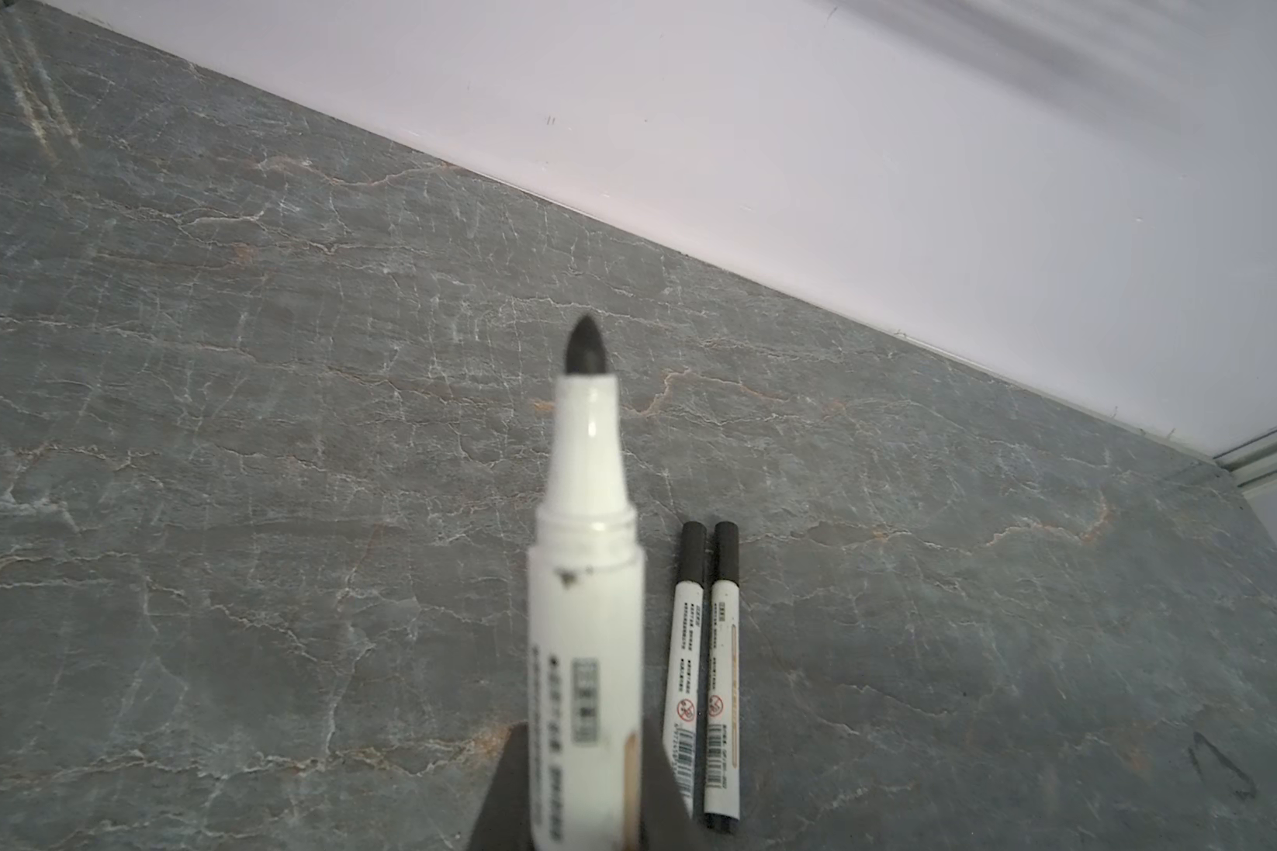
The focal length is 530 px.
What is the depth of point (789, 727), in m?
0.256
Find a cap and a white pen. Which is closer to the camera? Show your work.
Cap: pixel (728, 537), depth ≈ 28.8 cm
White pen: pixel (583, 554), depth ≈ 5.6 cm
Depths: 5.6 < 28.8
Closer: white pen
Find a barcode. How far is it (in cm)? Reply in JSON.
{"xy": [718, 728], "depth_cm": 23.4}
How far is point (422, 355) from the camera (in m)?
0.304
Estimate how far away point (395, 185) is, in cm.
37.4
